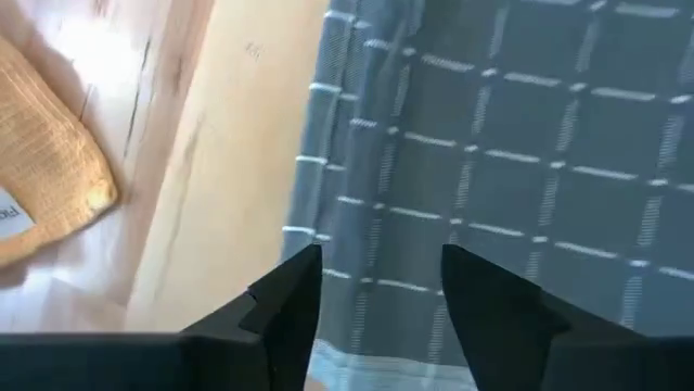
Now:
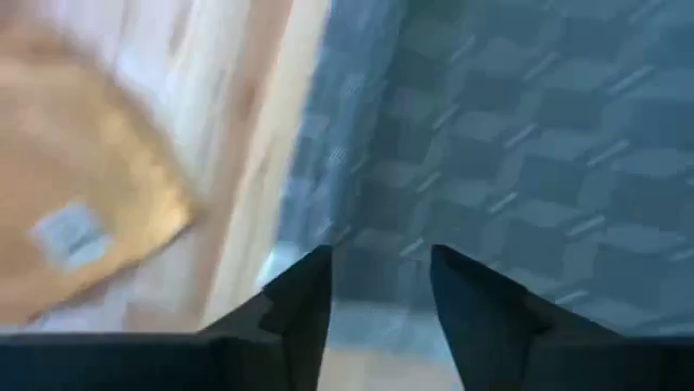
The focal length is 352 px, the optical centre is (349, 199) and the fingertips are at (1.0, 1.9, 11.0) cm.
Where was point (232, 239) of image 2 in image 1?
[159, 218]
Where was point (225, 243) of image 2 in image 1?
[152, 222]
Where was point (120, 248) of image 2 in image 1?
[40, 228]
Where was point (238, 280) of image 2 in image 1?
[166, 263]
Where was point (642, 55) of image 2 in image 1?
out of view
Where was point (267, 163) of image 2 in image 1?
[197, 139]
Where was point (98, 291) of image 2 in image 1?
[17, 272]
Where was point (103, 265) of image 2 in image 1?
[21, 245]
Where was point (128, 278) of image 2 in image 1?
[48, 259]
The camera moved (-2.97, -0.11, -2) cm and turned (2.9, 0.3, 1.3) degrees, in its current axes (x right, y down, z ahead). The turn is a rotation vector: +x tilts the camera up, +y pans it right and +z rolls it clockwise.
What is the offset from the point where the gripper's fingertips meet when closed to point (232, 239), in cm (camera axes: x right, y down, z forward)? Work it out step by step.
Match in image 1: (159, 218)
Lens distortion: small
Without the rotation = (159, 218) rotated by (-2.9, -0.3, -1.3) degrees = (156, 240)
Disparity in x = 156 - 232 = -76 px
Pixels from centre = 156 - 349 = -193 px
Depth = (focal length * move right - pixels from centre * move ahead) / disparity = (352 * (-2.97) - (-193) * (-2)) / (-76) = (-1045.44 - 386) / (-76) = -1431.44 / (-76) = 18.8 cm
Right of the camera = (x - centre x) * depth / focal length = (232 - 349) * 18.8 / 352 = -6.2 cm
Down from the camera = (y - centre y) * depth / focal length = (239 - 199) * 18.8 / 352 = 2.1 cm
From the fingertips = (right, down, depth) - fingertips = (-6.2, 2.1, 18.8) - (1.0, 1.9, 11.0) = (-7.2, 0.2, 7.8) cm
Between the fingers? no
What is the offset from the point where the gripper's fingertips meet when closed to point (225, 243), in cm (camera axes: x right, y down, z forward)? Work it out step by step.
Match in image 1: (152, 222)
Lens distortion: small
Without the rotation = (152, 222) rotated by (-2.9, -0.3, -1.3) degrees = (149, 245)
Disparity in x = 149 - 225 = -76 px
Pixels from centre = 149 - 349 = -200 px
Depth = (focal length * move right - pixels from centre * move ahead) / disparity = (352 * (-2.97) - (-200) * (-2)) / (-76) = (-1045.44 - 400) / (-76) = -1445.44 / (-76) = 19.0 cm
Right of the camera = (x - centre x) * depth / focal length = (225 - 349) * 19.0 / 352 = -6.7 cm
Down from the camera = (y - centre y) * depth / focal length = (243 - 199) * 19.0 / 352 = 2.4 cm
From the fingertips = (right, down, depth) - fingertips = (-6.7, 2.4, 19.0) - (1.0, 1.9, 11.0) = (-7.7, 0.5, 8.0) cm
Between the fingers? no
